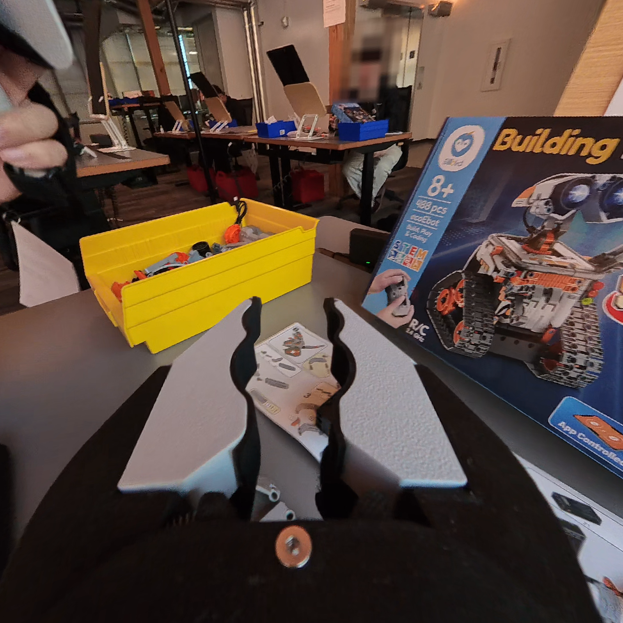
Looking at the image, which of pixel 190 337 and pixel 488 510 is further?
pixel 190 337

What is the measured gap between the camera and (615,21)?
304 millimetres

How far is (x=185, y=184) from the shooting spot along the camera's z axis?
484.5cm

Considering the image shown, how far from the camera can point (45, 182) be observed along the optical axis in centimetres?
21.3

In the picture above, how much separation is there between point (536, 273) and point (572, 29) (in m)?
7.50

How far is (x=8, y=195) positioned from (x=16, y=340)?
28.9 centimetres

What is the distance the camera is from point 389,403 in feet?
0.26

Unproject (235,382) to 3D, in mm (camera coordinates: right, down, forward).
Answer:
(-22, 20, 87)

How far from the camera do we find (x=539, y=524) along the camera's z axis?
0.185 ft

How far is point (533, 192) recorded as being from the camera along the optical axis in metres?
0.28

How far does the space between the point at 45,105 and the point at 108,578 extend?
0.915 feet

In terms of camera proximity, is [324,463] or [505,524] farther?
[324,463]

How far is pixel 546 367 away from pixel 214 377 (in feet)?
0.87

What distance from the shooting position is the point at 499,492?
0.201ft

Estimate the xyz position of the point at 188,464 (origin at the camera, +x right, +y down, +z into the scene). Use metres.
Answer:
(-0.026, 0.033, 0.064)

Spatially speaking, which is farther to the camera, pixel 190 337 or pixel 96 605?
pixel 190 337

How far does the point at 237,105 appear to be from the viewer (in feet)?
13.05

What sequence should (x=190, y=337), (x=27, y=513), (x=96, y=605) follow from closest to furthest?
1. (x=96, y=605)
2. (x=27, y=513)
3. (x=190, y=337)

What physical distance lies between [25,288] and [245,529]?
61.27 inches

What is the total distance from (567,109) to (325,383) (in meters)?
0.36

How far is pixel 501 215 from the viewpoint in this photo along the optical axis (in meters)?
0.29

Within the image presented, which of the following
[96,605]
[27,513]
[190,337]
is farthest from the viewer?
[190,337]

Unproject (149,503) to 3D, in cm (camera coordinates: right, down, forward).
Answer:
(-3.1, 3.7, 5.7)
